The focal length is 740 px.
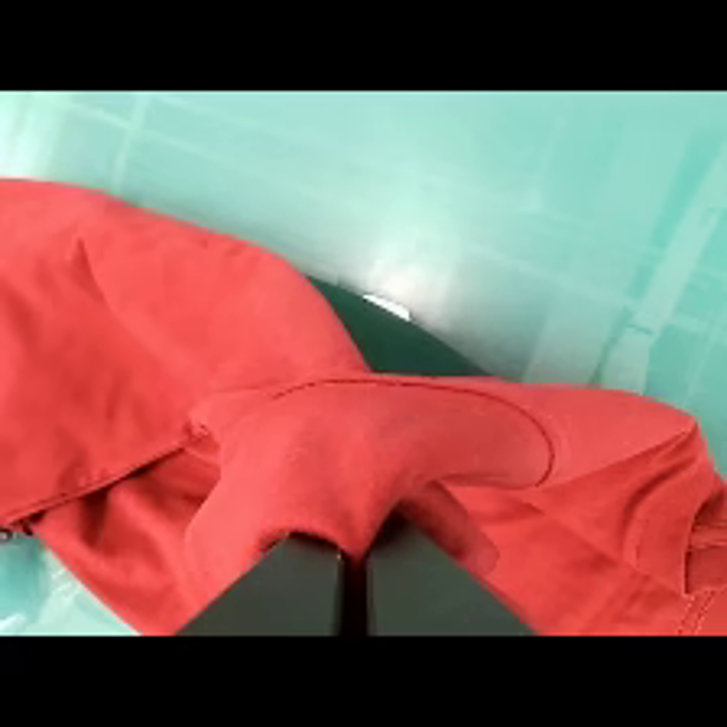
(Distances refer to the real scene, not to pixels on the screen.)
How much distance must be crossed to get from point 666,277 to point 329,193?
0.608 ft

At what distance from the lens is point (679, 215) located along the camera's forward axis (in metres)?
0.376

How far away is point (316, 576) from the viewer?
0.400ft

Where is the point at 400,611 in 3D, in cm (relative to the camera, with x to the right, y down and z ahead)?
(1.3, 3.2, 11.4)

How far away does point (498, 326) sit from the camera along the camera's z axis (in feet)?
1.311

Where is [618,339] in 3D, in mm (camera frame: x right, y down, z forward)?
(155, -33, 382)

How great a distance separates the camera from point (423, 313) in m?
0.408

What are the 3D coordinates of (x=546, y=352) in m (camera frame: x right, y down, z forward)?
(0.122, -0.027, 0.391)

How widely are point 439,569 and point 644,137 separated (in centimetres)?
33.9

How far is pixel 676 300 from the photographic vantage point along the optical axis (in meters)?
0.375

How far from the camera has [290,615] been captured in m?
0.108

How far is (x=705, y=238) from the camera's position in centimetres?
37.1

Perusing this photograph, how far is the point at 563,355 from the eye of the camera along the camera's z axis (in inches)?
15.31

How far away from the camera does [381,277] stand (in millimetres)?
414

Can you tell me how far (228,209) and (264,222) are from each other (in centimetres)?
2.4
